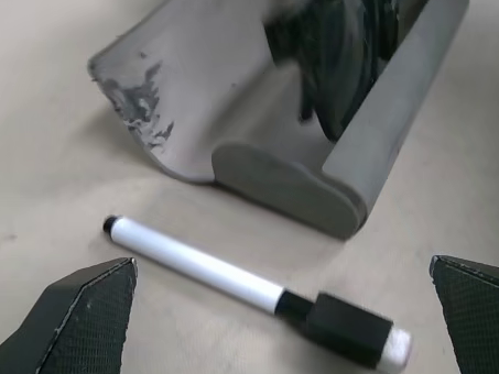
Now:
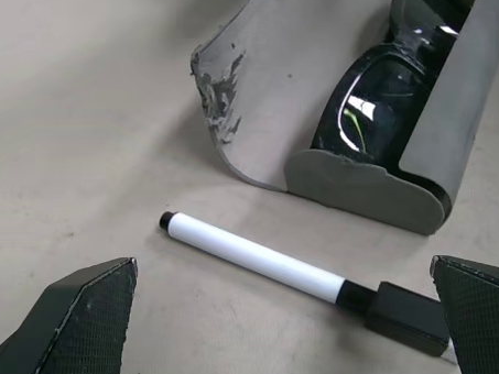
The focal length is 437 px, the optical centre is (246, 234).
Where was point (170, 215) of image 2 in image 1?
[113, 219]
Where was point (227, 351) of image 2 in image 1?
[162, 360]
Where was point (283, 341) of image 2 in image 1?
[220, 350]
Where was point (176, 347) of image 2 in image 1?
hidden
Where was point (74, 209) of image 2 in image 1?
[16, 210]
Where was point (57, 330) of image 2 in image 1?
on the gripper
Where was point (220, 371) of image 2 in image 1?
out of view
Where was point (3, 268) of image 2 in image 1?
out of view
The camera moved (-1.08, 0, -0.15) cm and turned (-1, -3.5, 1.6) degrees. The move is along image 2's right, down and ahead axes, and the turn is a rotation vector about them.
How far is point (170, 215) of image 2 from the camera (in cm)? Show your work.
Same point in image 1: (113, 219)
Lens distortion: small
With the camera's turn undone = (113, 219) rotated by (1, 3.5, -1.6) degrees = (141, 215)
Disparity in x = 141 − 170 = -29 px
Pixels from centre = 141 − 246 = -105 px
Depth = (focal length × move right − pixels from centre × move ahead) / disparity = (437 × (-1.08) − (-105) × (-0.15)) / (-29) = (-471.96 − 15.75) / (-29) = -487.71 / (-29) = 16.8 cm
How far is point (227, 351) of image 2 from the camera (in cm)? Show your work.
Same point in image 1: (162, 360)
Lens distortion: small
With the camera's turn undone = (162, 360) rotated by (1, 3.5, -1.6) degrees = (193, 353)
Disparity in x = 193 − 227 = -34 px
Pixels from centre = 193 − 246 = -53 px
Depth = (focal length × move right − pixels from centre × move ahead) / disparity = (437 × (-1.08) − (-53) × (-0.15)) / (-34) = (-471.96 − 7.95) / (-34) = -479.91 / (-34) = 14.1 cm
